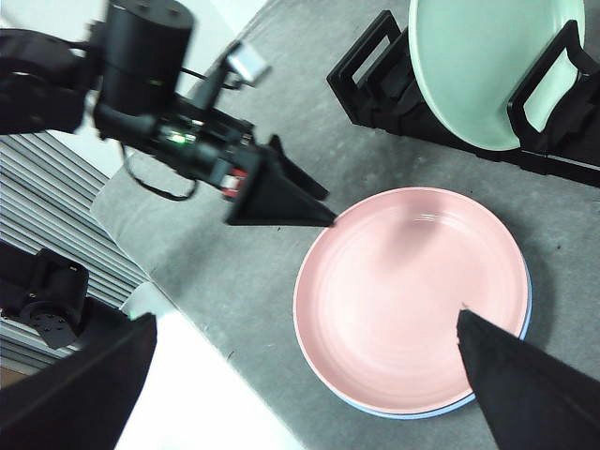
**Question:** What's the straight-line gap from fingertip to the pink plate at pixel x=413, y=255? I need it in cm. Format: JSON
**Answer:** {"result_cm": 29.4}

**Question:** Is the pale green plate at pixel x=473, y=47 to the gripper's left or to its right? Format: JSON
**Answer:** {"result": "right"}

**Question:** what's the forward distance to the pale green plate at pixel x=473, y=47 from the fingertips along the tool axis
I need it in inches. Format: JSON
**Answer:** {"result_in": 11.7}

